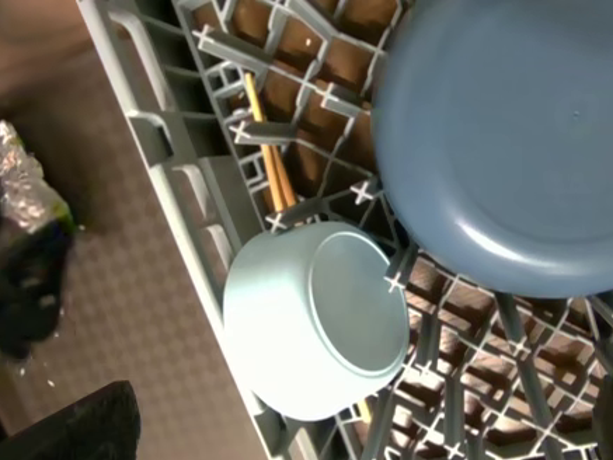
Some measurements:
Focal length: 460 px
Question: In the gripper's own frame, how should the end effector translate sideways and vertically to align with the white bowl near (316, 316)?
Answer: left: 2.4 cm and down: 5.1 cm

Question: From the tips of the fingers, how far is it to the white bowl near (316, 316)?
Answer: 13.0 cm

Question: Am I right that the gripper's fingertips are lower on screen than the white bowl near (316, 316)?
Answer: yes

